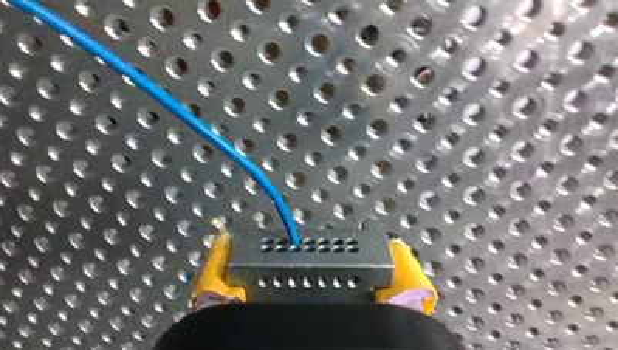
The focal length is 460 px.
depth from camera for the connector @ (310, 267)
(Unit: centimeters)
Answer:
12.0
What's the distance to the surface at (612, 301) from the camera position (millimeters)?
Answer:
238
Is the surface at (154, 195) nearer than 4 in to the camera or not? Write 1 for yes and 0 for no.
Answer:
0
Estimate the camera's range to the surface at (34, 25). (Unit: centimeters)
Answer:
19.4
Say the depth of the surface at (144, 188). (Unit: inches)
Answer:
8.9
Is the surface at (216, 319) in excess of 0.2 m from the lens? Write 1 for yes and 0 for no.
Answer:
0
